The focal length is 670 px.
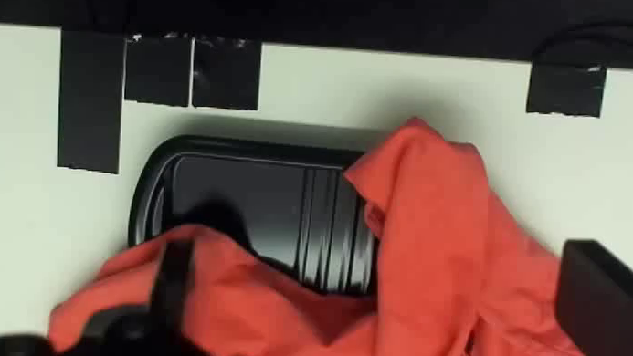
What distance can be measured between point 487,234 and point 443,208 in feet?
0.112

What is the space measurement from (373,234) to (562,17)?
0.861m

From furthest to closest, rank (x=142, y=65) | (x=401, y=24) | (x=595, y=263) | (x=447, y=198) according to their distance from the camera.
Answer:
(x=401, y=24) → (x=142, y=65) → (x=447, y=198) → (x=595, y=263)

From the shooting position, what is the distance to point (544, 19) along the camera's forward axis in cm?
122.0

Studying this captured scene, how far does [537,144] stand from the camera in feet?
1.624

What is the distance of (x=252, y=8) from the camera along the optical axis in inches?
48.32

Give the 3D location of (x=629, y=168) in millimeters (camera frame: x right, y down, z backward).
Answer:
(217, -7, -498)

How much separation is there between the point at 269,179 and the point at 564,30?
35.11 inches

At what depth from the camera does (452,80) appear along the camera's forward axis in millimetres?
487

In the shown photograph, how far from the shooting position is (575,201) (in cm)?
50.4

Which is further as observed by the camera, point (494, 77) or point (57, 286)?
point (57, 286)

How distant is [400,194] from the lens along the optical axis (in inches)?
17.72

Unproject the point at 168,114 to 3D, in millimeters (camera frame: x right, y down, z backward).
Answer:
(-113, -48, -500)

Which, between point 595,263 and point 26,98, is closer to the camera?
point 595,263

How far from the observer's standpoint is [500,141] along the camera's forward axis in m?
0.495

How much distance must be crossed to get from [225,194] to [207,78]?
90 mm

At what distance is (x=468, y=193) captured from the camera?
0.446m
